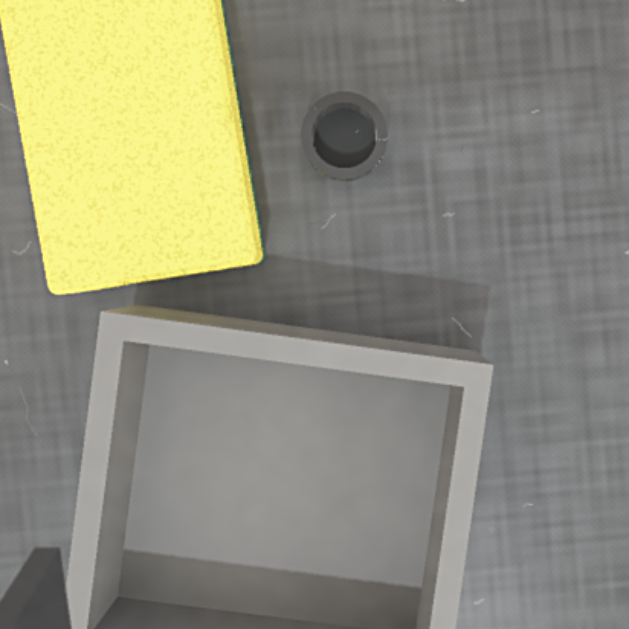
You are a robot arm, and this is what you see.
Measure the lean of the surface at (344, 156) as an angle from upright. about 90 deg
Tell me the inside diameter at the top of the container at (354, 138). about 2.3 centimeters
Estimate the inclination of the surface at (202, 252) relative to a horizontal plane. about 0 deg
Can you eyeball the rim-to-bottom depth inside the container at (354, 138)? about 1.2 centimeters
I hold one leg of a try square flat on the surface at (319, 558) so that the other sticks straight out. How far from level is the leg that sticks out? about 90 deg
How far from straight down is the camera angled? about 5 deg
